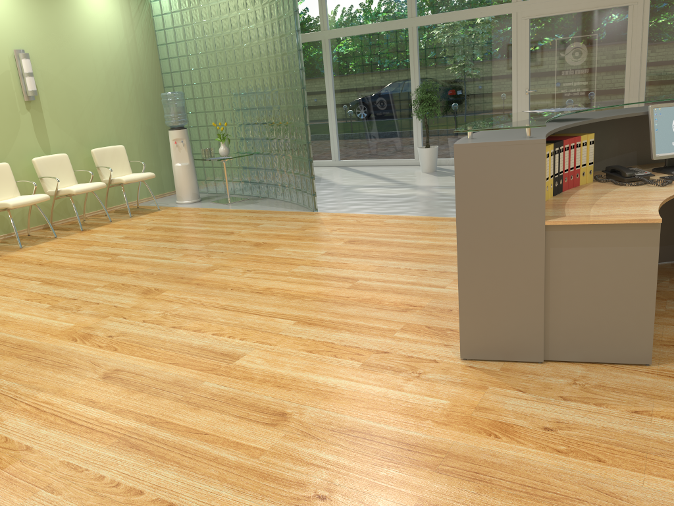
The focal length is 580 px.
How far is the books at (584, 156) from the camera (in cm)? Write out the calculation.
Opposite edges: (583, 133), (591, 183)
Real span: about 29.9 cm
Apparent span = sqrt((591 - 583)^2 + (183 - 133)^2) = 51 px
Distance = focal length * real span / apparent span = 580 * 29.9 / 51 = 340.0 cm
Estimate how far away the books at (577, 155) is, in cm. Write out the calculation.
Opposite edges: (574, 134), (574, 187)
Real span: about 30.9 cm
Apparent span = 187 - 134 = 53 px
Distance = focal length * real span / apparent span = 580 * 30.9 / 53 = 338.2 cm
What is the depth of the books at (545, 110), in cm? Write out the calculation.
Opposite edges: (530, 111), (561, 111)
Real span: about 18.1 cm
Apparent span = 561 - 530 = 31 px
Distance = focal length * real span / apparent span = 580 * 18.1 / 31 = 338.6 cm
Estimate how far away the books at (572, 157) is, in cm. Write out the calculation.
Opposite edges: (560, 135), (577, 186)
Real span: about 31.3 cm
Apparent span = sqrt((577 - 560)^2 + (186 - 135)^2) = 54 px
Distance = focal length * real span / apparent span = 580 * 31.3 / 54 = 336.2 cm
